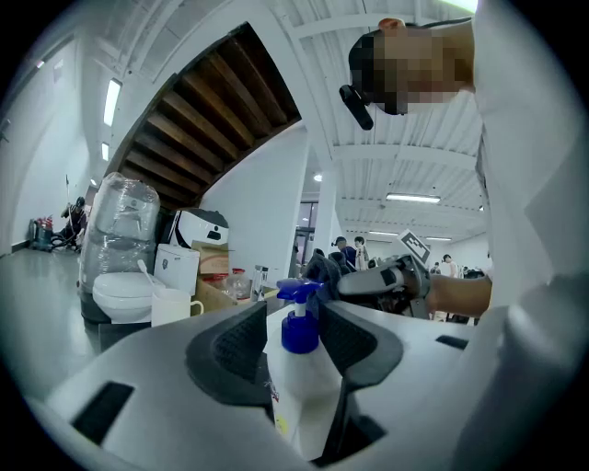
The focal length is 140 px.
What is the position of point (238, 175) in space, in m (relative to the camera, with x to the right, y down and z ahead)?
(-0.785, -0.835, 1.782)

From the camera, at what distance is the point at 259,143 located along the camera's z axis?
1.57m

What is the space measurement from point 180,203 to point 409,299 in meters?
2.74

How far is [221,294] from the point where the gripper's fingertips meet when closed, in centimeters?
89.4

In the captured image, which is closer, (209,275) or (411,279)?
(411,279)

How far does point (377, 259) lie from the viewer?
225 mm

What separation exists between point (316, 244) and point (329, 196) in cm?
80.6

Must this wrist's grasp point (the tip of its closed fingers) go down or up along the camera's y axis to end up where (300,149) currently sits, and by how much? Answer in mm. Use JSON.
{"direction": "up", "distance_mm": 1084}

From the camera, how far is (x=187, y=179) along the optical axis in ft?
5.37

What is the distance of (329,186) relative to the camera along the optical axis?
2208 mm

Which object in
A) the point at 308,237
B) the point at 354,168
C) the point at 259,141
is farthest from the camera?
the point at 308,237

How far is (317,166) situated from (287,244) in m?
2.43

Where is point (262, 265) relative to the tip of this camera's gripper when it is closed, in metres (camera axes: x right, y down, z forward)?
(-0.327, 0.251, 1.230)

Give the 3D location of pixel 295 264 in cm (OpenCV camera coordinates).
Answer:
(1.4, 45.2, 207.4)

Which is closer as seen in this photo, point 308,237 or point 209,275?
point 209,275

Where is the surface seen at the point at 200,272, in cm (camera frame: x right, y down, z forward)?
(-70.7, 28.4, 90.2)

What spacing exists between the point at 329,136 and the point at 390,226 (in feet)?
13.71

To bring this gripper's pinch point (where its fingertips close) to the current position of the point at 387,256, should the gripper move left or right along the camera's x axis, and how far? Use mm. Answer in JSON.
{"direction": "right", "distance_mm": 148}

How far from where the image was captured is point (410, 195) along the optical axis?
2181 mm

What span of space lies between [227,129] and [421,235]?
6.18 metres

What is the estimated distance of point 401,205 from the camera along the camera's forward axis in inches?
125.90

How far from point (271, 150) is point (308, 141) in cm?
49.9

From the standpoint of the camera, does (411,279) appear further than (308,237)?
No

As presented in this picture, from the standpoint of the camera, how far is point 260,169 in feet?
5.42

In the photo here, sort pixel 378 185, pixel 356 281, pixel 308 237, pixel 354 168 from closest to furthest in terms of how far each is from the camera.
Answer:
pixel 356 281 < pixel 354 168 < pixel 378 185 < pixel 308 237

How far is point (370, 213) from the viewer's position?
4.15 m

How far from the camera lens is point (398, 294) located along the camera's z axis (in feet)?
0.53
